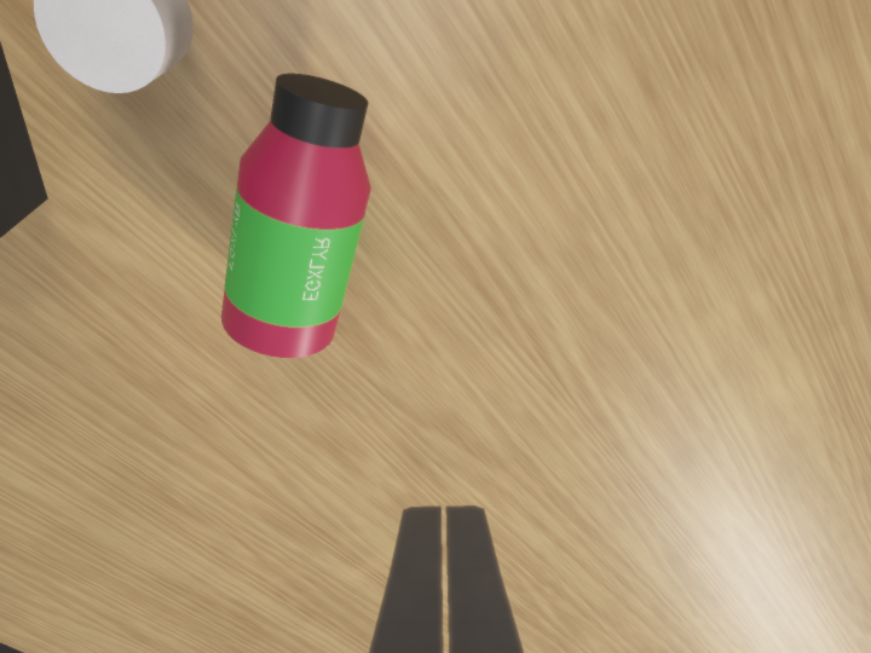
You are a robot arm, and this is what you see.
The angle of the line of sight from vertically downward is 35°.
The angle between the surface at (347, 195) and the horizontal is 51°.
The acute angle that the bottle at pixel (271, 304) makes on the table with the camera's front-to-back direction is 20°.
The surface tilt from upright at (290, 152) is 57°.
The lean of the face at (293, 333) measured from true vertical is 72°.
